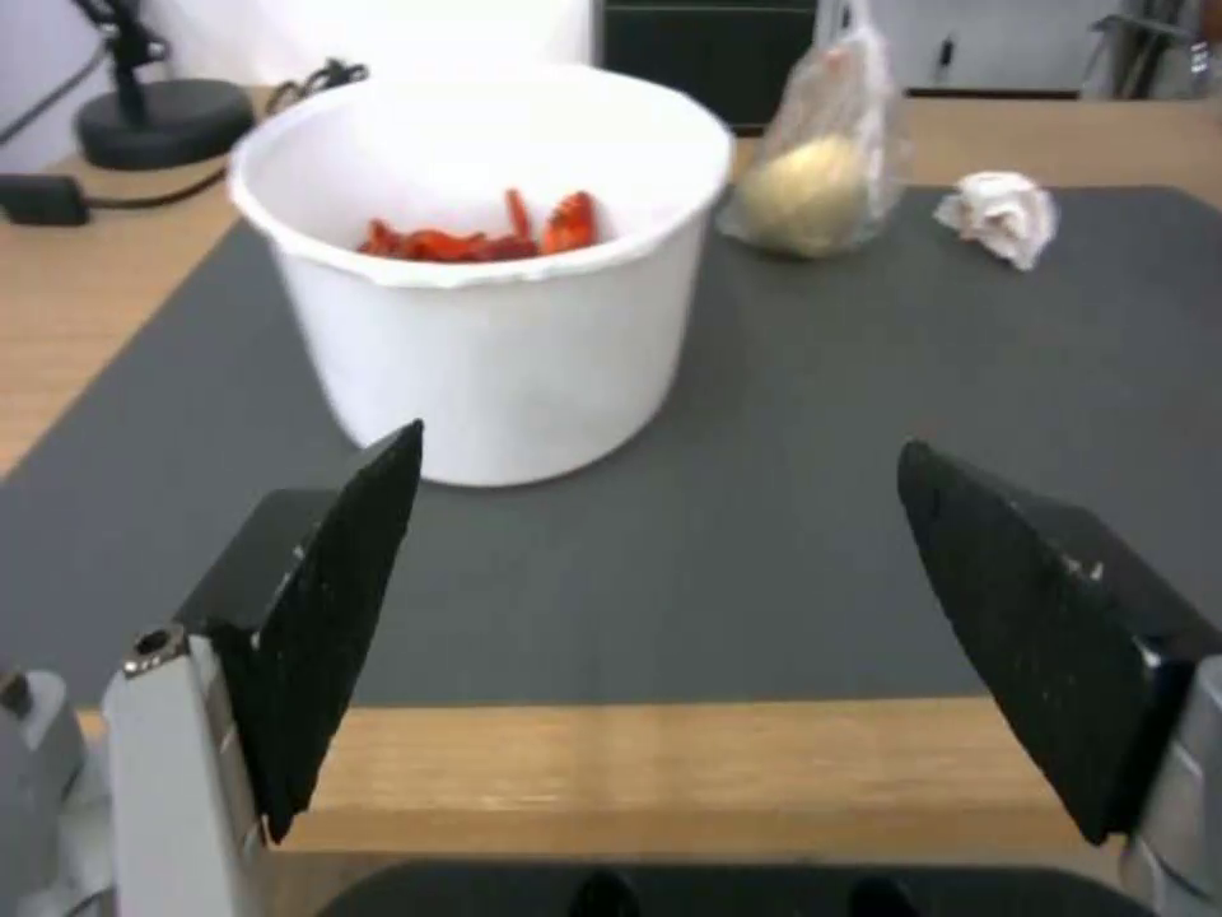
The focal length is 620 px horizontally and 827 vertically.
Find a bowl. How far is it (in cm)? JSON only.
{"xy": [532, 364], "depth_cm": 22.5}
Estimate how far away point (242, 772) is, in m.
0.07
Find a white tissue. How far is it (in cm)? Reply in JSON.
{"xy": [1003, 212], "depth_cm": 41.2}
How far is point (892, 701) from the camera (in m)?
0.21
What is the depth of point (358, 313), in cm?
20.9
